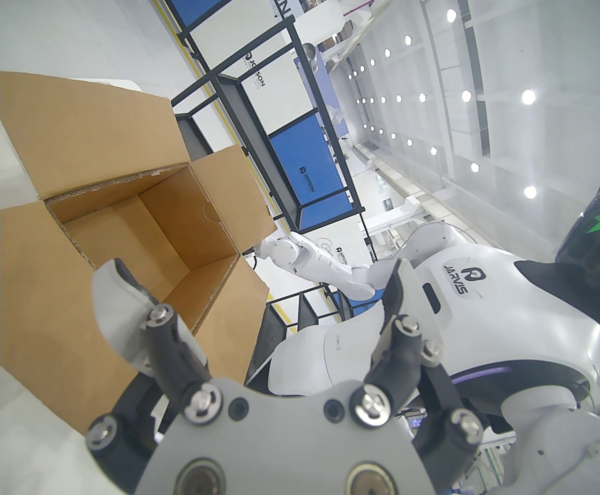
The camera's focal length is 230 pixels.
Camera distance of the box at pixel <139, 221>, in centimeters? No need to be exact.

48cm

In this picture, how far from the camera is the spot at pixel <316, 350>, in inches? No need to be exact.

22in

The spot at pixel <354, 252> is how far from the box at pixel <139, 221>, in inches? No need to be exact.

141in

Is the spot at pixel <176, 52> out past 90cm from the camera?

yes

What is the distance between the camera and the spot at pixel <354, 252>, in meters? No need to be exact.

3.76m

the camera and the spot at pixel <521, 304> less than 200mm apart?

no

